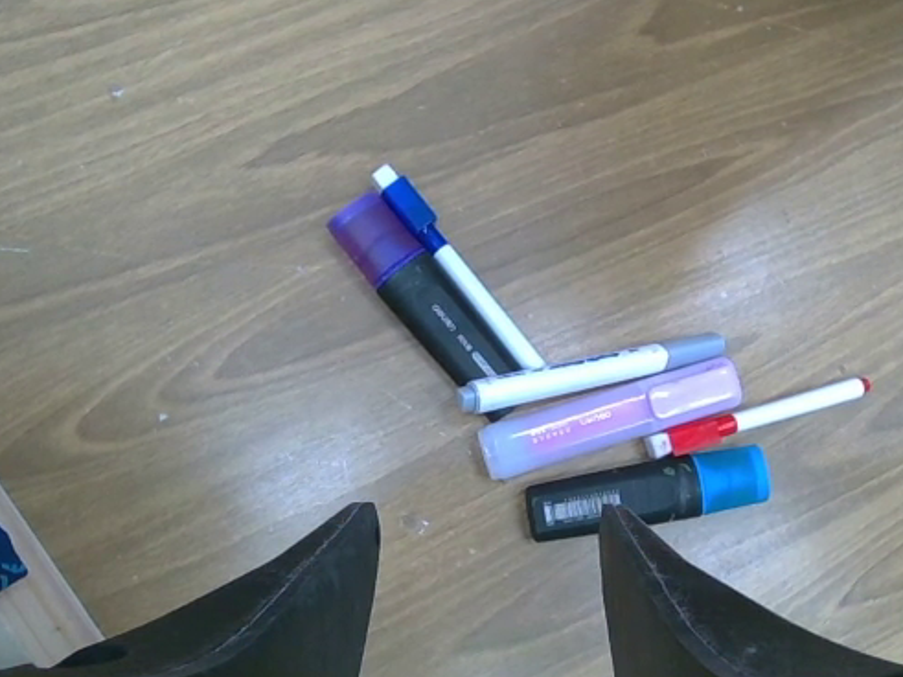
[request] Distance, please: fingertips to the blue-cap marker @ 400,195.
[reply] 19.3 centimeters
[request] Is the red-cap pen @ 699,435 left or right of the robot hand?
[reply] right
[request] Looking at this photo, what's the depth of the red-cap pen?
[reply] 31.3 centimeters
